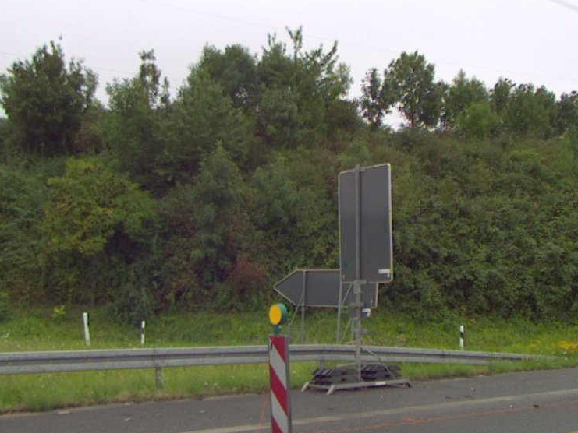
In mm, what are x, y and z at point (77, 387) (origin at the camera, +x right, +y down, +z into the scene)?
(-3285, 2540, 11598)

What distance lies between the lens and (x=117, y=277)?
3330 centimetres

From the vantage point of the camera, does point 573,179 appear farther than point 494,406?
Yes

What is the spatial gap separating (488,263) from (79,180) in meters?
19.0

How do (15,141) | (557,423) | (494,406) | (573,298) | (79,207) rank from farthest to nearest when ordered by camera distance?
(15,141) → (573,298) → (79,207) → (494,406) → (557,423)

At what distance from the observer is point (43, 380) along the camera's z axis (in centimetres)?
1160

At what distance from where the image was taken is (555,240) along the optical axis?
38.8 meters

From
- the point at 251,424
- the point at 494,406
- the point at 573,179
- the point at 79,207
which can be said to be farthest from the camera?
the point at 573,179

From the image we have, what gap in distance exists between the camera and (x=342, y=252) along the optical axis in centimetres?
1473

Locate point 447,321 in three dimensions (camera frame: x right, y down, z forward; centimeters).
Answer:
(674, 439, 3385)

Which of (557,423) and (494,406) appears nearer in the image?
(557,423)

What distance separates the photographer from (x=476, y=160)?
47909 millimetres

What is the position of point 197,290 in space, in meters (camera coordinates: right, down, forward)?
(-3.96, 3.08, 33.13)

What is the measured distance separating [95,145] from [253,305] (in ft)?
50.6

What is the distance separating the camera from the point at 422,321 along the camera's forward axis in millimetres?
33996

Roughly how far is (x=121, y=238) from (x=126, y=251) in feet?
2.71

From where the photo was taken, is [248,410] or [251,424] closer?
[251,424]

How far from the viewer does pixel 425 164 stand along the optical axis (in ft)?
150

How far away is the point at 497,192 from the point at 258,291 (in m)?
18.1

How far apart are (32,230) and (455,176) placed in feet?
78.3

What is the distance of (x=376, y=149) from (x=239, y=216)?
11.5 metres

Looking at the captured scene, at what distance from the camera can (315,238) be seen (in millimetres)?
34919

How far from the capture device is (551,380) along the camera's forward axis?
632 inches
